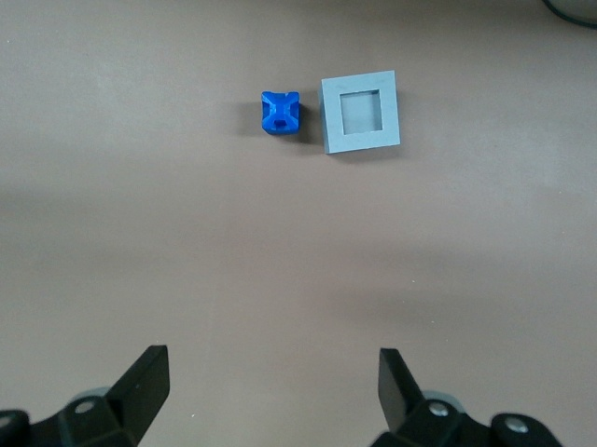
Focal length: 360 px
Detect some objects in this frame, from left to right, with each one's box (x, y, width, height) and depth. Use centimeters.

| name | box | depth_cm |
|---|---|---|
| blue plastic cube | [261, 91, 38, 44] | 43.9 |
| light blue square box | [319, 71, 81, 83] | 45.5 |

